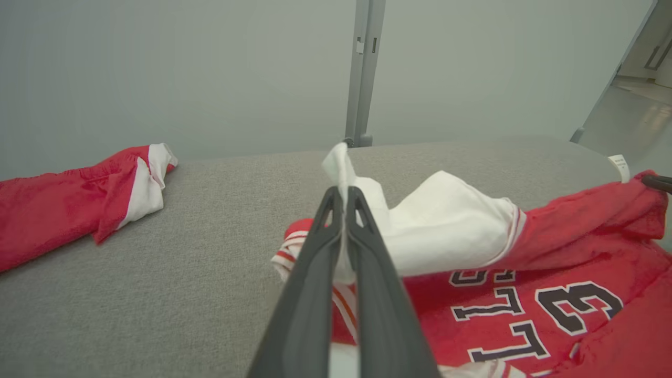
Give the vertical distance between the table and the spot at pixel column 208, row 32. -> 12.3 cm.
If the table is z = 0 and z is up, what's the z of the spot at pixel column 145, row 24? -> 13.6 cm.
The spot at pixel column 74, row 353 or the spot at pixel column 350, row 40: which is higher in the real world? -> The spot at pixel column 350, row 40.
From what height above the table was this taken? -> 19.5 cm.
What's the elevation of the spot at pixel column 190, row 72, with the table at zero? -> 4.6 cm.
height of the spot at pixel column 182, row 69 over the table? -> 5.2 cm.
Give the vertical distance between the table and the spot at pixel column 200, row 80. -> 2.9 cm.
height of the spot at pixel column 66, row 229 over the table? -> 1.9 cm.
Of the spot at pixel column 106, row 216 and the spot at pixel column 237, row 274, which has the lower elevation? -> The spot at pixel column 237, row 274.
